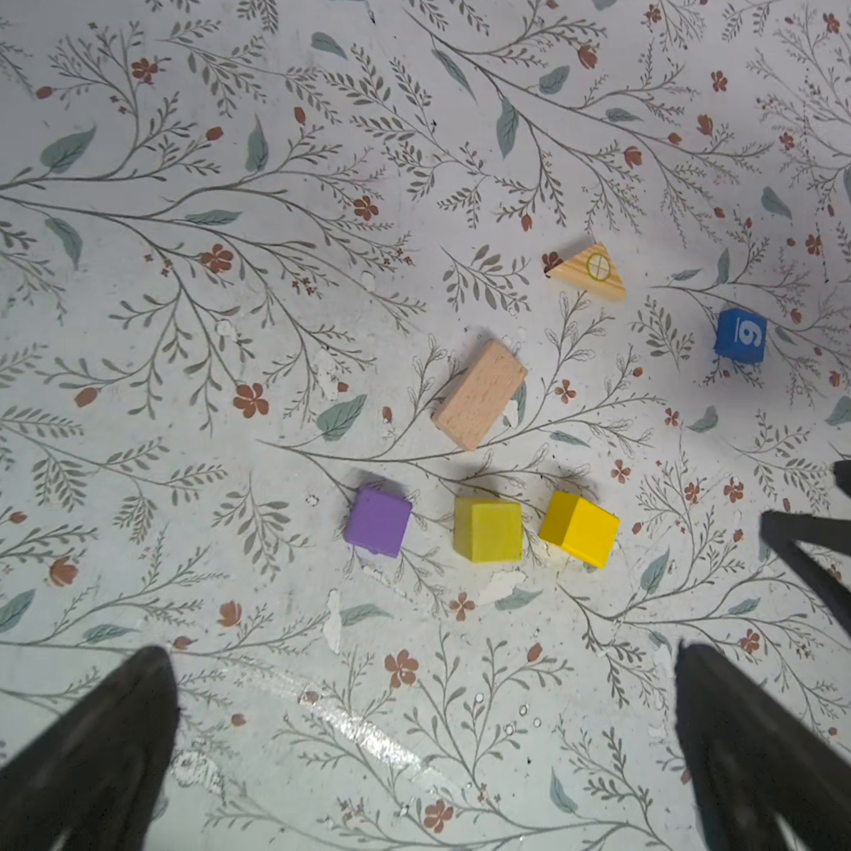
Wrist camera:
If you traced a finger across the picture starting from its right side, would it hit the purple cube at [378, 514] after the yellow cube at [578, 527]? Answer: yes
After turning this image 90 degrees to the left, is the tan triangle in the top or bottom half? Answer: top
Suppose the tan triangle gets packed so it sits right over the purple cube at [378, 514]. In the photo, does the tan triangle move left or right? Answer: left
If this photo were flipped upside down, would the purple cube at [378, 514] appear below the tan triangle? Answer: no
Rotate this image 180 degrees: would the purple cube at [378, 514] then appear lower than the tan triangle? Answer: no
